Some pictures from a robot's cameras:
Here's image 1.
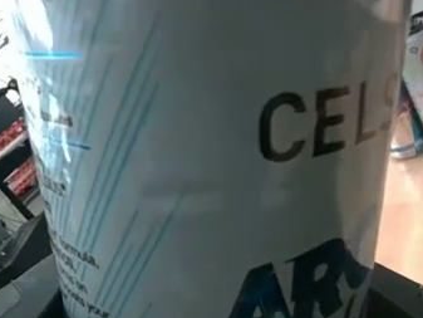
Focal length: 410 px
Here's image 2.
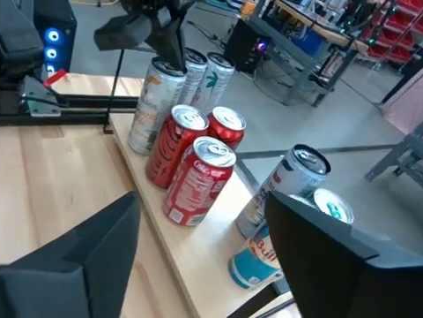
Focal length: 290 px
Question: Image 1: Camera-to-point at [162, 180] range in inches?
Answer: About 2.0 inches.

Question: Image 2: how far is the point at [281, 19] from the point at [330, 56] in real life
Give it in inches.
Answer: About 28.7 inches.

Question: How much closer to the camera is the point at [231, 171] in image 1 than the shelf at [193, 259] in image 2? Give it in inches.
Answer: 12.9 inches.

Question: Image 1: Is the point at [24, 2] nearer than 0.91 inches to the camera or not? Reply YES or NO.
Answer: NO.

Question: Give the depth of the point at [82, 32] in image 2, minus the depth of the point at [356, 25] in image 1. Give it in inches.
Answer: 102.3 inches.

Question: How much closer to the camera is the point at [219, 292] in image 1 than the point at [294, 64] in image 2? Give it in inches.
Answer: 140.7 inches.

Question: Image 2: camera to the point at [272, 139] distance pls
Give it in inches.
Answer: About 102.7 inches.

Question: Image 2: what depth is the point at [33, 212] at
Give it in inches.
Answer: About 14.7 inches.

